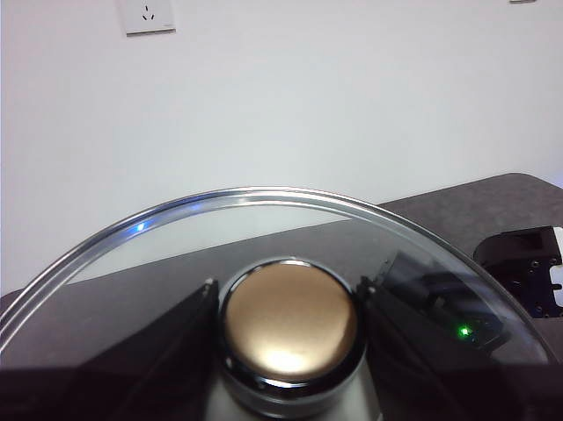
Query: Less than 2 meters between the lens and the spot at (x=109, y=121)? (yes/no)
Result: Yes.
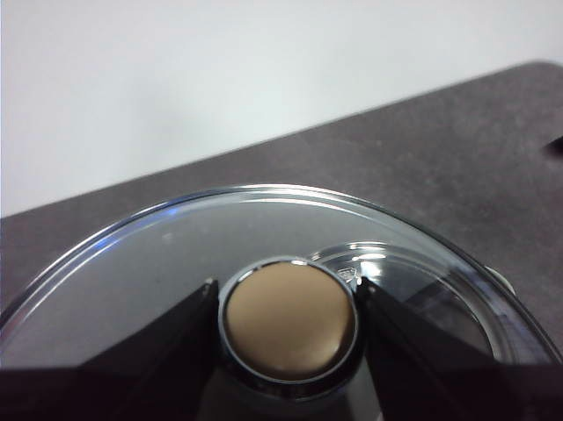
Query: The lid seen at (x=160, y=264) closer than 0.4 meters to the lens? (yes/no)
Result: Yes.
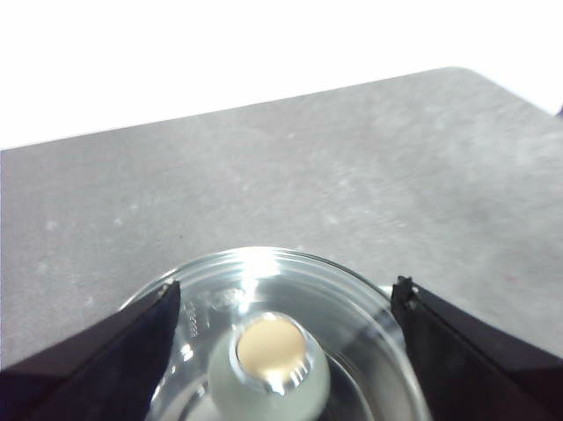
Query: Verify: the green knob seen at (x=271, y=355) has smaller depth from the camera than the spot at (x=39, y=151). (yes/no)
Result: Yes.
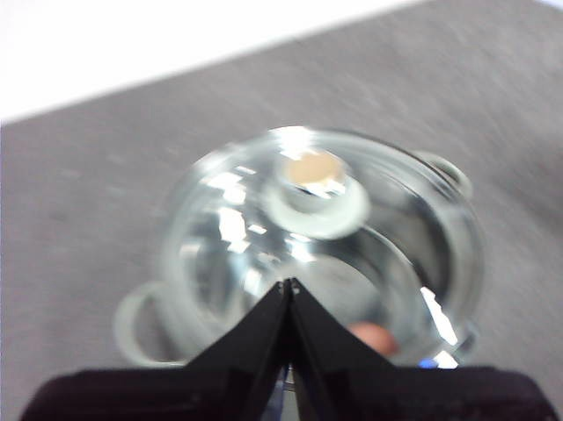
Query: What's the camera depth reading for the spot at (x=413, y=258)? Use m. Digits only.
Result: 0.377
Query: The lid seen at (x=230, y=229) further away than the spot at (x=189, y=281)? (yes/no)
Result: Yes.
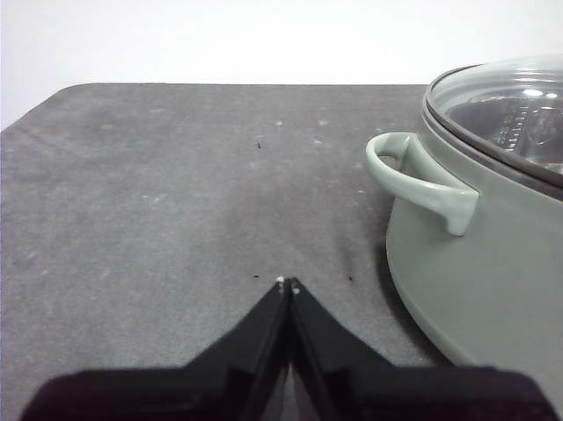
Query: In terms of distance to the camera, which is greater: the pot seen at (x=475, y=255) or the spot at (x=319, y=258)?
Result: spot at (x=319, y=258)
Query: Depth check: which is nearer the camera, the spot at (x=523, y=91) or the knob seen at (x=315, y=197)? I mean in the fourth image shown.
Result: knob seen at (x=315, y=197)
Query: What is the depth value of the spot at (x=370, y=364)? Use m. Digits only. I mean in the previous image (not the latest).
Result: 0.079
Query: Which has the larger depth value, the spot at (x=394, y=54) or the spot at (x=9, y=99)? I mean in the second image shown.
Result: spot at (x=394, y=54)
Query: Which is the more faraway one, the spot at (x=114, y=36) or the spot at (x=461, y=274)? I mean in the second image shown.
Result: spot at (x=114, y=36)
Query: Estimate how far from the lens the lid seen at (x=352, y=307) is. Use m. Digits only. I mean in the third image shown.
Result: 0.323
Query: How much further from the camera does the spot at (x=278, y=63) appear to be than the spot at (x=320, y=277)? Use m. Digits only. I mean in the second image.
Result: 0.656
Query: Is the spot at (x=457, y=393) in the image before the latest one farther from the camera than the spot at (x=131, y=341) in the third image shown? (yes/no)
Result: No.
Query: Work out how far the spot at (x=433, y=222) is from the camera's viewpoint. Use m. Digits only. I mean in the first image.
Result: 0.977
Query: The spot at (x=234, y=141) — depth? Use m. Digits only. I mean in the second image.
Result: 0.844
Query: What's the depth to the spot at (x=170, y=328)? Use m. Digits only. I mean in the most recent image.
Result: 0.265
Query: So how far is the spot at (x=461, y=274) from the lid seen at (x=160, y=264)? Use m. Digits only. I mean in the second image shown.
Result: 0.140
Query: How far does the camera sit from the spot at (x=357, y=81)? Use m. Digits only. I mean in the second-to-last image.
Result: 0.694
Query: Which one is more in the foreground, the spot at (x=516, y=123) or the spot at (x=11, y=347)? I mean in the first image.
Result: spot at (x=11, y=347)
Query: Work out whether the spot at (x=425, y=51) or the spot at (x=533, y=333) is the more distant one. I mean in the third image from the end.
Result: spot at (x=425, y=51)
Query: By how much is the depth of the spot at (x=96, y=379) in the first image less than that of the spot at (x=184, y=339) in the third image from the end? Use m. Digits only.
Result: 0.257
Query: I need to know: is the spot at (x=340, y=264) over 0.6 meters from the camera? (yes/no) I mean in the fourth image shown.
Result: No.
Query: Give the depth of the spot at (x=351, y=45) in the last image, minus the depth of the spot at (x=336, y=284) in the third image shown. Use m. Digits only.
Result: 0.396
